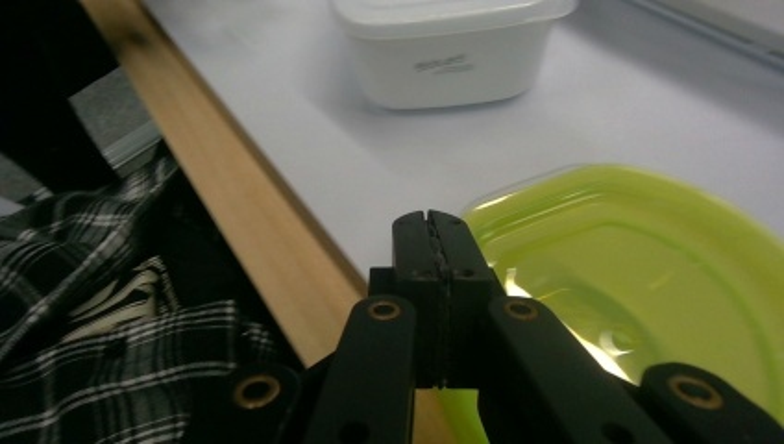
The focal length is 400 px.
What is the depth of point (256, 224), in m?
0.236
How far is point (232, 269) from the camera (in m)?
0.253
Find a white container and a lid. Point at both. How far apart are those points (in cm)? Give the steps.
White container: pixel (444, 52), depth ≈ 19.2 cm
Lid: pixel (374, 19), depth ≈ 18.2 cm
Gap in the image plane ≈ 3.5 cm
Depth gap = 19.2 - 18.2 = 1.0 cm
Straight-line distance = √(gap in the image plane² + depth gap²) = √(3.5² + 1.0²) = 3.6 cm
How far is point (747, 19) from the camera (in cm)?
21.4
